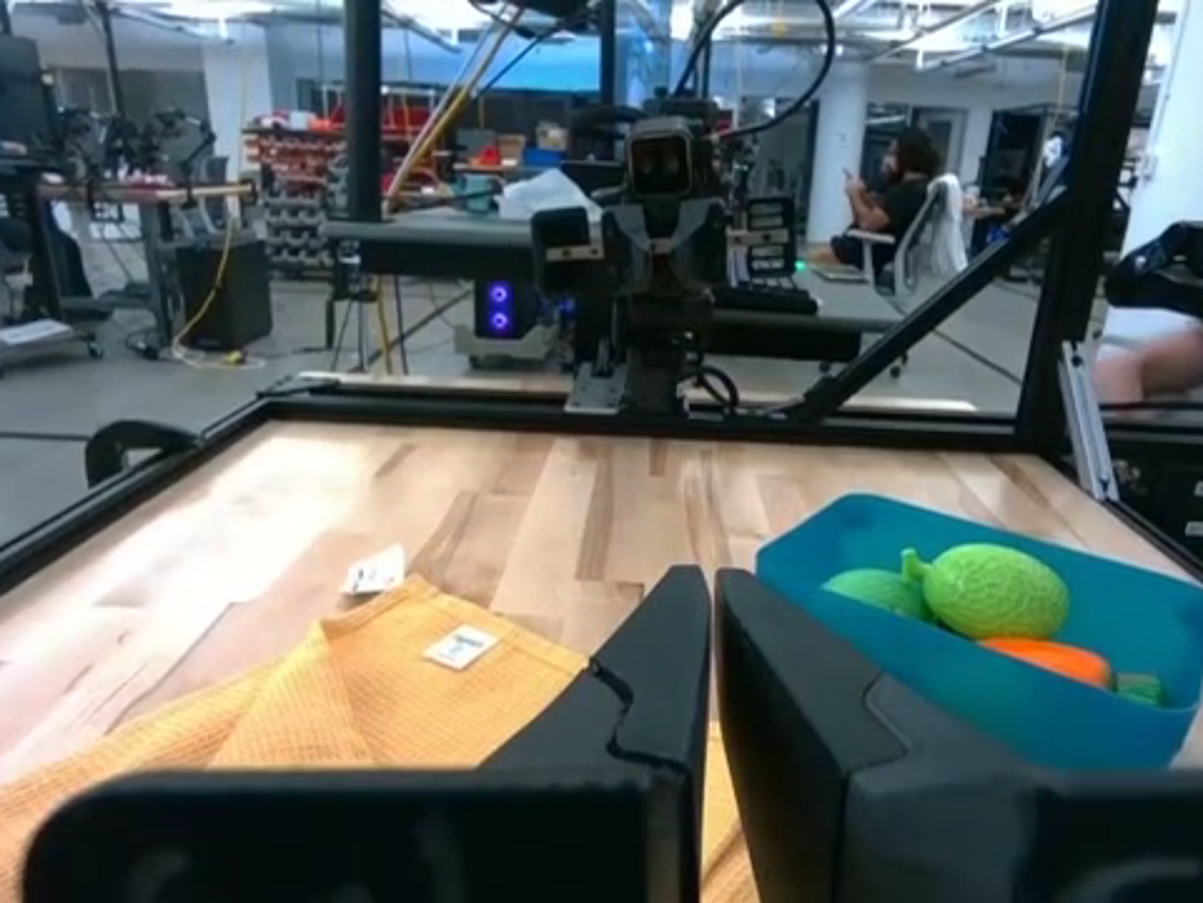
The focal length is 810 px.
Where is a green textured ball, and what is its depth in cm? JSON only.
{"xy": [993, 593], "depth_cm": 37.5}
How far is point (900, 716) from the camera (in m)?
0.066
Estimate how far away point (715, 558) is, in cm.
53.8
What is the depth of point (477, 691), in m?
0.385
